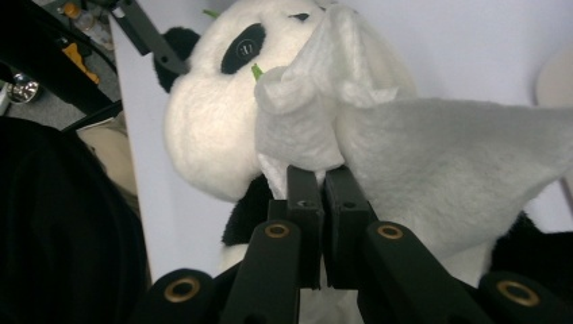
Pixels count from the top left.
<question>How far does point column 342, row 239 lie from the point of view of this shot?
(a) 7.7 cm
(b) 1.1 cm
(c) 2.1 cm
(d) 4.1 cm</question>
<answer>a</answer>
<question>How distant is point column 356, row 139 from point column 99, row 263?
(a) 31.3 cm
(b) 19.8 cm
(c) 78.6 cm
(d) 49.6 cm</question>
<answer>a</answer>
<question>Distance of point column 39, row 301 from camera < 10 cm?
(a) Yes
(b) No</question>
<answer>b</answer>
